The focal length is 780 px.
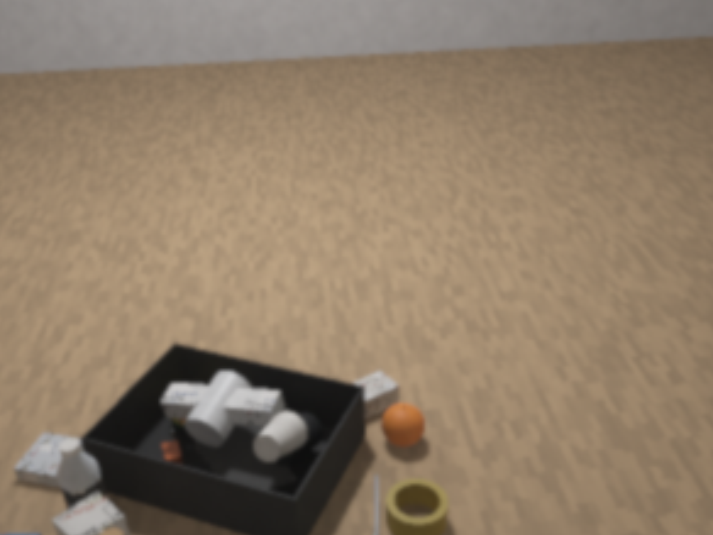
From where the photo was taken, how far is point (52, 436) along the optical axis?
1417 mm

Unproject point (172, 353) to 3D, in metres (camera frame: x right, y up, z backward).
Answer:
(-0.360, -0.168, -1.507)

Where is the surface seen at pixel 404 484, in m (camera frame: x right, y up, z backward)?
(0.079, -0.362, -1.270)

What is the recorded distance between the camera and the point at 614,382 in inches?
62.32

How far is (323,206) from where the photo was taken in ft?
7.657

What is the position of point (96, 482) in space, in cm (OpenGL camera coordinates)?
(-41.7, -34.3, -120.6)

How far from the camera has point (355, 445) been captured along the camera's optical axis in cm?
139.4

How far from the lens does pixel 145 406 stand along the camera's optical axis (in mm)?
1443

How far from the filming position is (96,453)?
1278mm

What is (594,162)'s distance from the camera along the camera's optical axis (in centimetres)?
258.0

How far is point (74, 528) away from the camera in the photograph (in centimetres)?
97.9

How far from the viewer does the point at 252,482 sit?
129.8 cm
